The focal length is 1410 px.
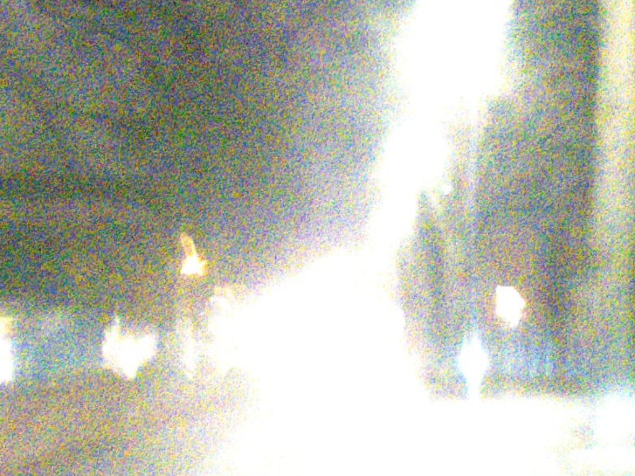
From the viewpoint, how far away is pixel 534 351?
51249mm

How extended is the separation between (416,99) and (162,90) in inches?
281

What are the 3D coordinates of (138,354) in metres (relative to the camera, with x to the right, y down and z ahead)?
(-7.12, 4.40, 56.27)

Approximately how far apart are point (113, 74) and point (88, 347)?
8534 mm

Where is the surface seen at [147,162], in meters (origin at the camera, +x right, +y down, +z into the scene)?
(-5.22, -2.17, 43.83)

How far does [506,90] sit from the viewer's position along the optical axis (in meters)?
40.5

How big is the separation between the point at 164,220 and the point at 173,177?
4.62 feet

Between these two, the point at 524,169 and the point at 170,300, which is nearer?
the point at 524,169

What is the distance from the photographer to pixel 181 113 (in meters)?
37.8

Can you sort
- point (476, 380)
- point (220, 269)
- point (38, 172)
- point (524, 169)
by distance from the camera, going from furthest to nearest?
point (220, 269) → point (38, 172) → point (524, 169) → point (476, 380)

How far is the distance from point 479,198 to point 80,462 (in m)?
24.1

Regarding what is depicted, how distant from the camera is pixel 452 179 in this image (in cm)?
4041

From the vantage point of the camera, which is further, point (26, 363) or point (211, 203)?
point (211, 203)

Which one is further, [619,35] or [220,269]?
[220,269]

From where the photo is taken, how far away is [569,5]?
15.2 metres

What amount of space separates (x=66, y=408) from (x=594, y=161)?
22.9 meters

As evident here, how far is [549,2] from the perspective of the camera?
15.4m

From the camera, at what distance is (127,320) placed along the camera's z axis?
185ft

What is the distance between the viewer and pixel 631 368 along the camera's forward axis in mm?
14872

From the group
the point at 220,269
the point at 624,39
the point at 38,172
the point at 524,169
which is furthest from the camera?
the point at 220,269

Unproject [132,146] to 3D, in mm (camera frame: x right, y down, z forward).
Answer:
(-5634, -2653, 43561)

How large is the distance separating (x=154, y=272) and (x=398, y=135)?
9.07 m

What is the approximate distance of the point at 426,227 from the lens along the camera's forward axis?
163ft
